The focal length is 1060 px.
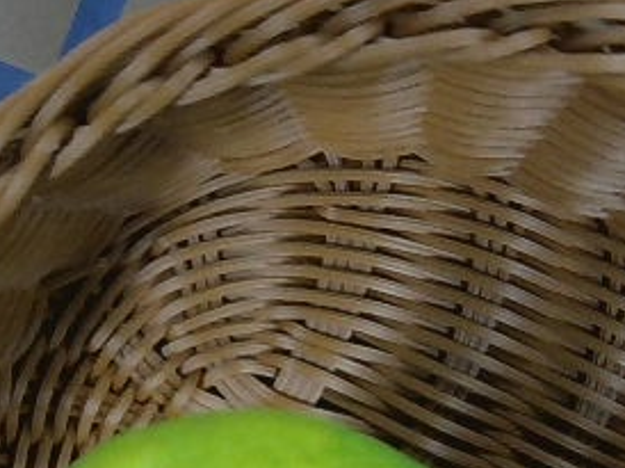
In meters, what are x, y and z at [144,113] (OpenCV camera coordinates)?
(-0.027, -0.020, 0.173)

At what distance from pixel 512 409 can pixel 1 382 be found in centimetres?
11.7

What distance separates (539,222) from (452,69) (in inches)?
2.61

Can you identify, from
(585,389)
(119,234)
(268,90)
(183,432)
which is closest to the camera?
(183,432)

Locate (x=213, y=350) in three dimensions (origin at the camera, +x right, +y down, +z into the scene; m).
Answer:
(-0.023, 0.027, 0.241)

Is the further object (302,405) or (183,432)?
(302,405)

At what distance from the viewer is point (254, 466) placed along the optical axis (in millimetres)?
158

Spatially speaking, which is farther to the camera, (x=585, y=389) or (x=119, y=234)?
(x=585, y=389)

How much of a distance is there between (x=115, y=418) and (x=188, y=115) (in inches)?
3.30

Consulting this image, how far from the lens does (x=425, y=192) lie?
24.2 centimetres

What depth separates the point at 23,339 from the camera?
22.9 cm

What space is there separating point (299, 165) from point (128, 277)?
0.149ft

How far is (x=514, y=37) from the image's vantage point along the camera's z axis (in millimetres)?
181

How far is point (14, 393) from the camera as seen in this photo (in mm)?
233

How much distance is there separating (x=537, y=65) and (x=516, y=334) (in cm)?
8.5

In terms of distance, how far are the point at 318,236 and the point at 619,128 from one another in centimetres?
6.9

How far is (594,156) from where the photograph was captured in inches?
8.70

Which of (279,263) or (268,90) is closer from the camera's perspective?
(268,90)

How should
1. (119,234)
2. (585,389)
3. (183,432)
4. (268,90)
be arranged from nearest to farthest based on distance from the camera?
1. (183,432)
2. (268,90)
3. (119,234)
4. (585,389)

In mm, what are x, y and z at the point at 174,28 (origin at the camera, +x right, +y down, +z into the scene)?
(-23, -34, 173)

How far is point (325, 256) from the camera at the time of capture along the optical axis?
0.241 m

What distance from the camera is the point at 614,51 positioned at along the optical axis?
18.7 cm

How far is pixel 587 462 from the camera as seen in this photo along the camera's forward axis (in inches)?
10.15
